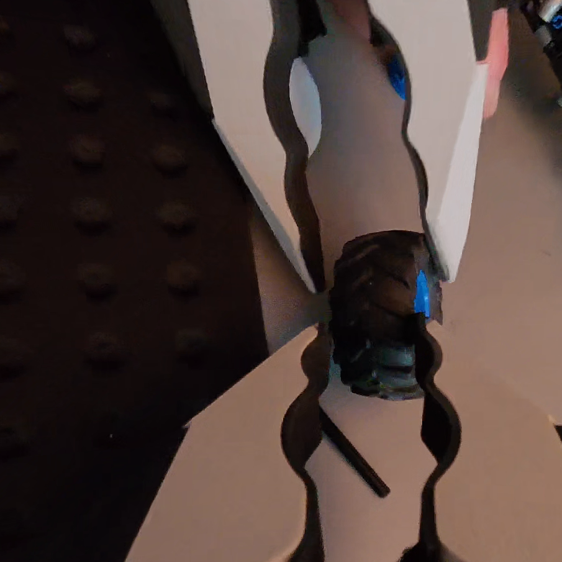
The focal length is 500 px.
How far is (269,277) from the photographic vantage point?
0.196 metres

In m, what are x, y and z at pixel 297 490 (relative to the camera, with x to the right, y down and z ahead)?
(0.003, 0.034, 0.076)

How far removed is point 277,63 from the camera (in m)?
0.167

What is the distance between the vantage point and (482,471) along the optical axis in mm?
74

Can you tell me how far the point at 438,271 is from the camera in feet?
0.550

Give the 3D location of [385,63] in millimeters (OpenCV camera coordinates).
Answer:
(53, -100, 257)

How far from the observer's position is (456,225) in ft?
0.516

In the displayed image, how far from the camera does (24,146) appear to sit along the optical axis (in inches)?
6.98

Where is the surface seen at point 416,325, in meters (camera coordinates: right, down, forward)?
(0.038, 0.013, 0.132)

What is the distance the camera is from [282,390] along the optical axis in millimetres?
102

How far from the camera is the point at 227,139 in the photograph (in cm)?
17.4

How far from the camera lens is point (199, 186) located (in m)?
0.184
